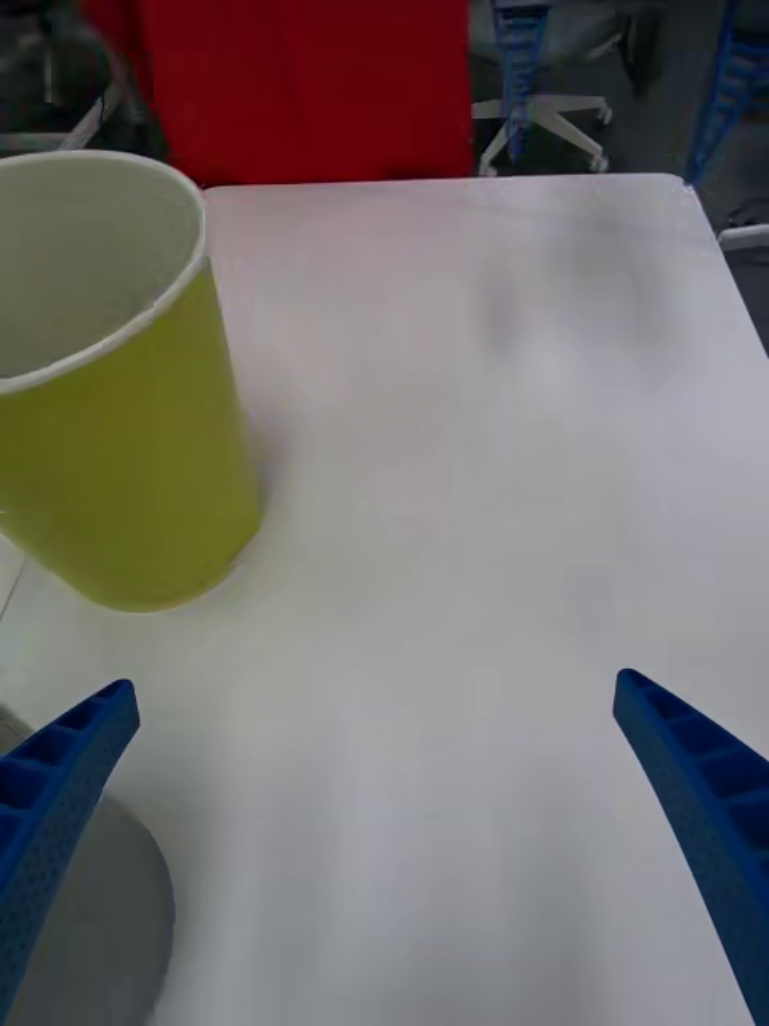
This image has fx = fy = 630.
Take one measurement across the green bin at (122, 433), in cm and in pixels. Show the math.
Physical size ≈ 28.5 cm
Edge pixels: (131, 156), (131, 611)
Size in the image = 611 - 156 = 455 px
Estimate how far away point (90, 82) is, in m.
3.04
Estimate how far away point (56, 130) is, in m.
2.77
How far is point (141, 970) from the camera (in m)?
0.29
